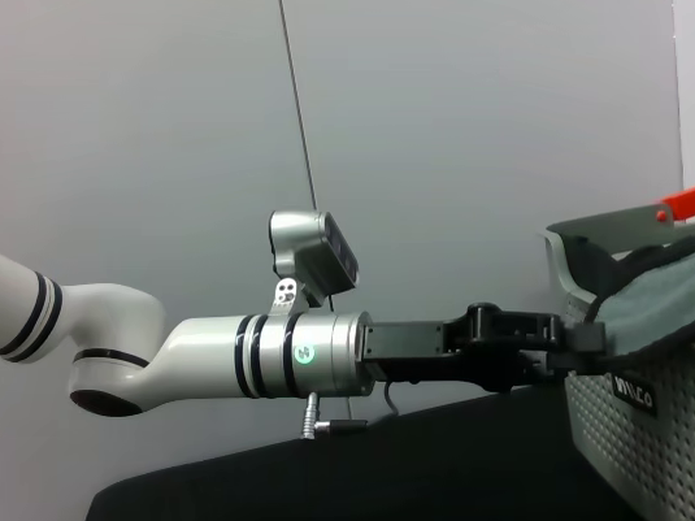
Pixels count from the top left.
- the storage box @ (672, 432) → the towel @ (686, 276) length: 3.8 in
- point (499, 485) depth estimate: 24.9 in
- the storage box @ (672, 432) depth (from camera): 18.6 in
- dist point (476, 294) to point (113, 199): 14.5 in
- point (404, 130) → point (499, 485) length: 13.6 in
- point (526, 96) or the towel @ (686, 276) nearer camera: the towel @ (686, 276)
- depth of point (113, 199): 28.8 in
- point (600, 407) distance from viewpoint: 22.6 in
